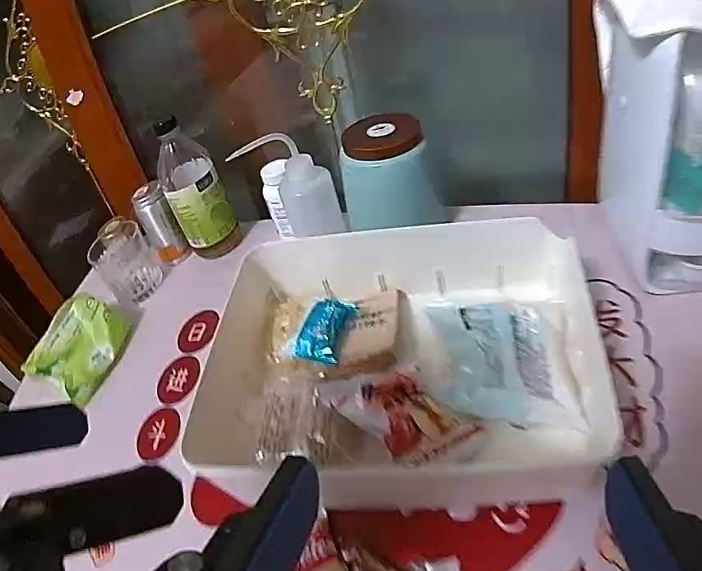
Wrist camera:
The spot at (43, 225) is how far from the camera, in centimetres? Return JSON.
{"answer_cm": 91.9}

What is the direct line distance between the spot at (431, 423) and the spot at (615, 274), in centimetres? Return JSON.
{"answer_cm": 27.8}

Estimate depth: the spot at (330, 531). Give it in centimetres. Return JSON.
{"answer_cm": 35.7}

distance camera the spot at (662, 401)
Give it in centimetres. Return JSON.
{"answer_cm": 36.5}

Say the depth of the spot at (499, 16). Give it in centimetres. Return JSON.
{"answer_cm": 48.3}

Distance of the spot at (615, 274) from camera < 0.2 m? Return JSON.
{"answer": false}

